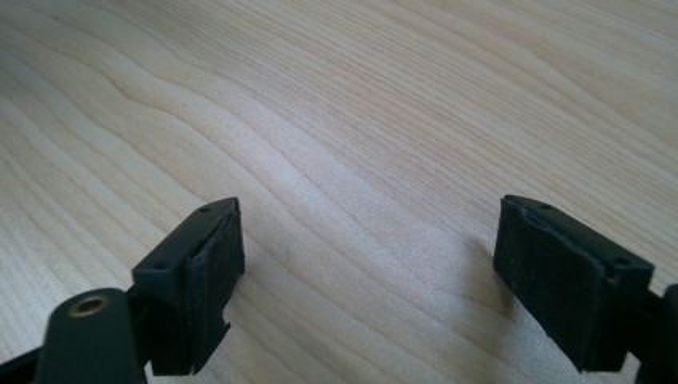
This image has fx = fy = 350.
From where the picture was taken, the point at (195, 106) is about 0.136 m away.
From where the picture was taken, the point at (192, 71) is about 0.146 m away.
From where the picture was taken, the point at (215, 146) is about 0.126 m away.
From where the picture was taken, the point at (237, 140) is about 0.128 m away.
From where the picture was taken, the point at (66, 274) is about 0.103 m away.
From where the picture was taken, the point at (51, 69) is about 0.147 m away.
